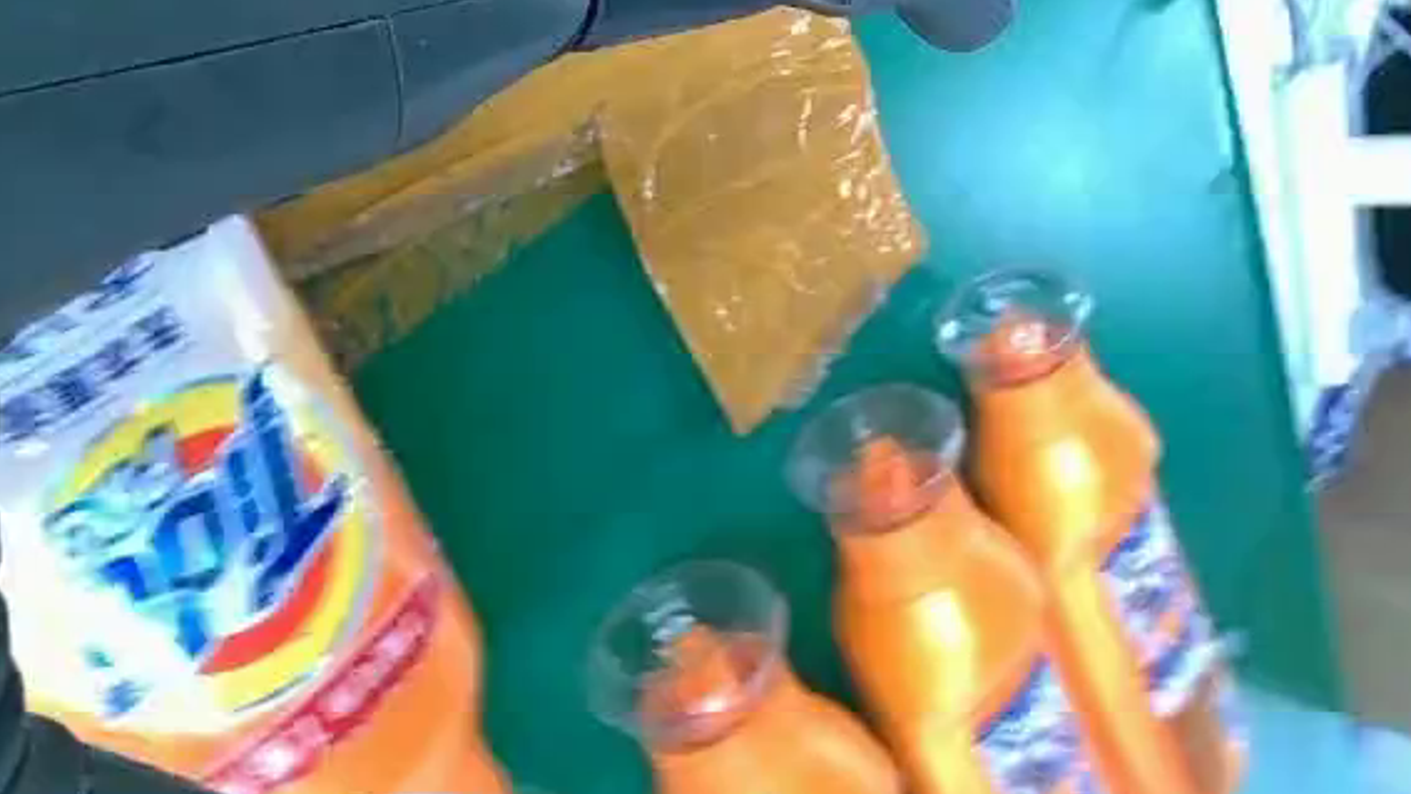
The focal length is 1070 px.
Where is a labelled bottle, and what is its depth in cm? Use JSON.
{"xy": [994, 653], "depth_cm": 37.1}
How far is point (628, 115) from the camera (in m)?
0.319
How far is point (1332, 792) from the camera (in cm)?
79.4
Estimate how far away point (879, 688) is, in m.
0.371
